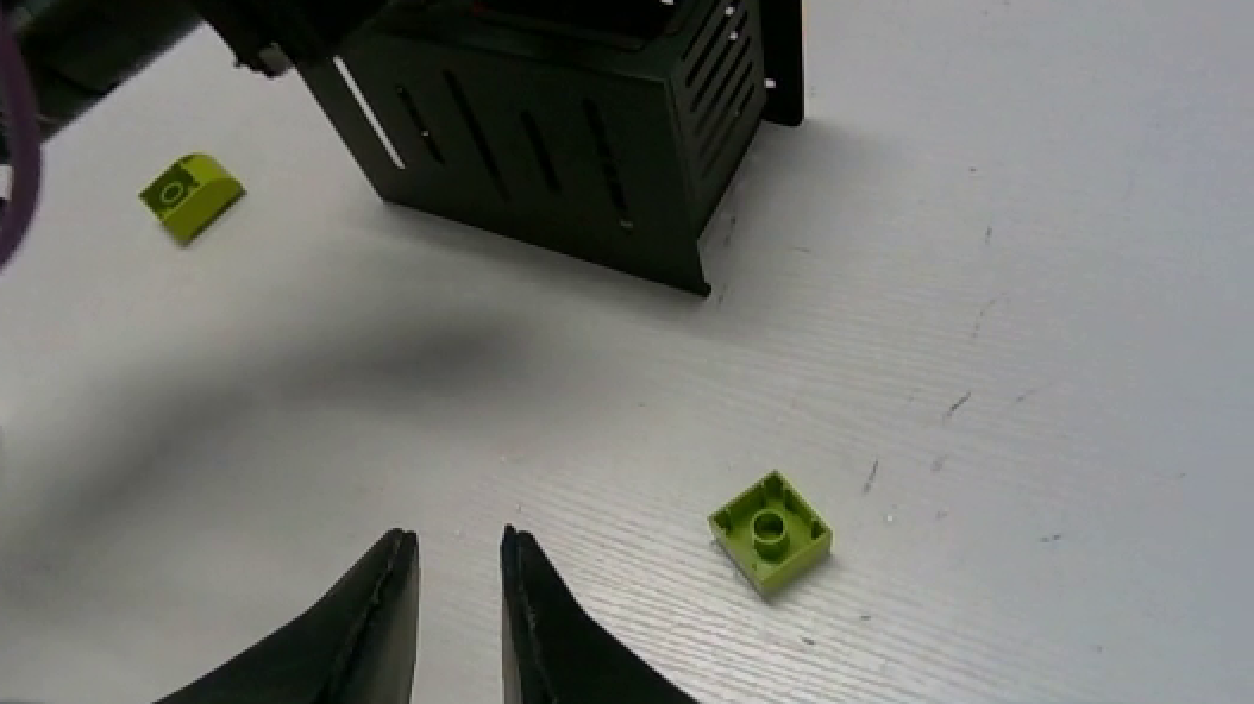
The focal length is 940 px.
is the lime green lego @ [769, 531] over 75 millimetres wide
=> no
